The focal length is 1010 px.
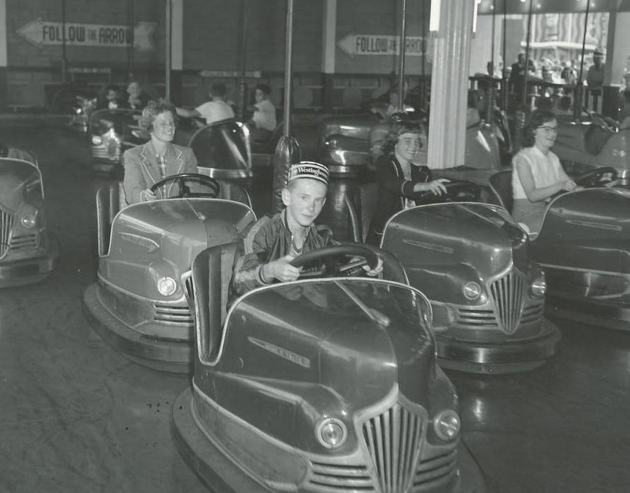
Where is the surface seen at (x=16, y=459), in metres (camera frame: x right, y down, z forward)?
(-0.85, 0.61, 2.88)

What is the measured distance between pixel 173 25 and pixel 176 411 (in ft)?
49.2

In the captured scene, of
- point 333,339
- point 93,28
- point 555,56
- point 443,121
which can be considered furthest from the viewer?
point 555,56

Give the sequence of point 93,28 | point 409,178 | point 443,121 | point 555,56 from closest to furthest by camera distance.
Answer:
1. point 409,178
2. point 443,121
3. point 93,28
4. point 555,56

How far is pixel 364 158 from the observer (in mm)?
9704

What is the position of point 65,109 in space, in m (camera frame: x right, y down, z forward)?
(-3.73, -2.04, 15.05)

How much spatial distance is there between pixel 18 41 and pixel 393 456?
1539cm

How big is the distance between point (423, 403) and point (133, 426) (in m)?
1.15

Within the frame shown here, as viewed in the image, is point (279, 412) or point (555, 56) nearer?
point (279, 412)

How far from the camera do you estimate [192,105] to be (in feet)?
57.1

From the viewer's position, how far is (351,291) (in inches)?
102

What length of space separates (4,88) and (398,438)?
49.2 ft

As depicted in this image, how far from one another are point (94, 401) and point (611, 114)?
13774mm

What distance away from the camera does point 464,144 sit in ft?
22.7

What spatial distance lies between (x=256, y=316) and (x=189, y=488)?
523mm

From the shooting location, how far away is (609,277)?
4.62m

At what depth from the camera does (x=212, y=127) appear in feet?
26.9

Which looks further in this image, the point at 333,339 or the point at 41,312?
the point at 41,312

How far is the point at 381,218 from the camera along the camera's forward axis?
4.40 metres

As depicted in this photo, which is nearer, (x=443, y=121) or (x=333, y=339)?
(x=333, y=339)

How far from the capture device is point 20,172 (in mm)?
5110

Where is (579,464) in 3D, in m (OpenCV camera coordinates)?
(0.78, 0.65, 2.98)

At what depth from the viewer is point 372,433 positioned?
7.73 ft
